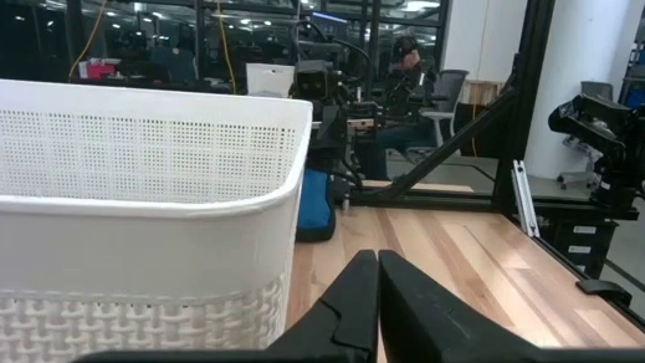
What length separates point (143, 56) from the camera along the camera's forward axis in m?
4.460

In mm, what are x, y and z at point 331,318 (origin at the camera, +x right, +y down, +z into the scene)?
(2, 23, 67)

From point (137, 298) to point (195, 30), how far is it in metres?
4.821

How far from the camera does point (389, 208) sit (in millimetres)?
789

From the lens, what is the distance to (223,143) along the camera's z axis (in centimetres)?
37.2

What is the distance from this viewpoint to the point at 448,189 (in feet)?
2.854

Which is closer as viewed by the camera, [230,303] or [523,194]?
[230,303]

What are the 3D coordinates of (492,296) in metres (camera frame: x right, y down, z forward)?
(0.209, 0.141, 0.477)

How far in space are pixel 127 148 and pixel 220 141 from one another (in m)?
0.084

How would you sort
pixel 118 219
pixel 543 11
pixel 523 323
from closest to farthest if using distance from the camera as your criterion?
pixel 118 219, pixel 523 323, pixel 543 11

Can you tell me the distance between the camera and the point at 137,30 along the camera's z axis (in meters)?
4.428

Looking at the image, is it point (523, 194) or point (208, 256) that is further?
point (523, 194)

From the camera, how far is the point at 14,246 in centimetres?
9.3

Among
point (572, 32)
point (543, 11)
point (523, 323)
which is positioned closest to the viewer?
point (523, 323)

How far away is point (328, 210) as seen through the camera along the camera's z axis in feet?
2.141

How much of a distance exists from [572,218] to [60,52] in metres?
5.155

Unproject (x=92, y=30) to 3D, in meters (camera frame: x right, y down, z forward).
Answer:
(-2.429, -1.596, 4.432)

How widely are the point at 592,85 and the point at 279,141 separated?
13.984ft

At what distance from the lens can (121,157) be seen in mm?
374

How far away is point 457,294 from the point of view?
1.576 ft

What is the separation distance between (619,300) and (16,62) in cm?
555.3

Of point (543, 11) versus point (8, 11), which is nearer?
point (543, 11)

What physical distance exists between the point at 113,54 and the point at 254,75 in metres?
2.586
